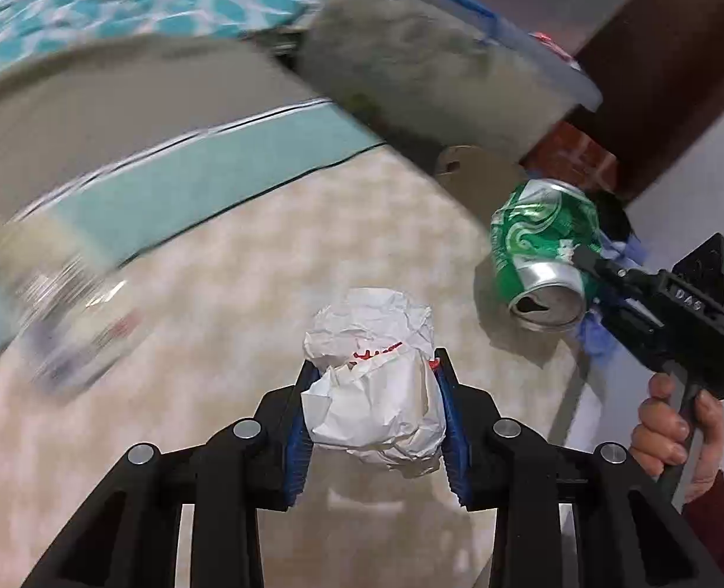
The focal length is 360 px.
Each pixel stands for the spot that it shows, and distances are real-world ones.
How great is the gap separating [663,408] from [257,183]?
0.339m

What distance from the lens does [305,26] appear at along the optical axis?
48.9 cm

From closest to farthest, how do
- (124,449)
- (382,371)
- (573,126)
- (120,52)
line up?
1. (382,371)
2. (124,449)
3. (120,52)
4. (573,126)

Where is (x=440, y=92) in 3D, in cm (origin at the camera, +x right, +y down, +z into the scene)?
(10.7, -27.8, 43.5)

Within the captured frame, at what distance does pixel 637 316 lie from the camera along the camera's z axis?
0.230m

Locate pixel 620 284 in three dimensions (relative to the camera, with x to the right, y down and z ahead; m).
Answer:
(0.179, -0.004, 0.204)

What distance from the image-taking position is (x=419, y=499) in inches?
6.71

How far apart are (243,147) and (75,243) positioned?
0.154 metres

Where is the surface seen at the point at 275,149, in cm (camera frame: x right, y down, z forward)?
(-7.2, -11.8, 27.4)

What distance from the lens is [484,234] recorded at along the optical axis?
0.311 meters

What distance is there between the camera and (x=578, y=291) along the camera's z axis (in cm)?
21.4

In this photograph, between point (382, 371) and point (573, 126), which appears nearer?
point (382, 371)

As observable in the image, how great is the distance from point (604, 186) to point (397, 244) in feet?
3.681

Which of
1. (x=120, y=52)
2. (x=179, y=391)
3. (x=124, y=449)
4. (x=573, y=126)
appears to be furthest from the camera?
(x=573, y=126)

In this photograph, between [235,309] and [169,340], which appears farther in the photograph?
[235,309]

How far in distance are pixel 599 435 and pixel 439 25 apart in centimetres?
50.2

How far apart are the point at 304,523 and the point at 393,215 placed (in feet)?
0.740

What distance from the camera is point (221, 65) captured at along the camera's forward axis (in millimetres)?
318

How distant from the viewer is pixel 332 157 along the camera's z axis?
0.966 ft

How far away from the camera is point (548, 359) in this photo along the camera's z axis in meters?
0.268

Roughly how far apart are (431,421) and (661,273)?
0.671 ft

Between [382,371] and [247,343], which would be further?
[247,343]

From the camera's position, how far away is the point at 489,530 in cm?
17.3
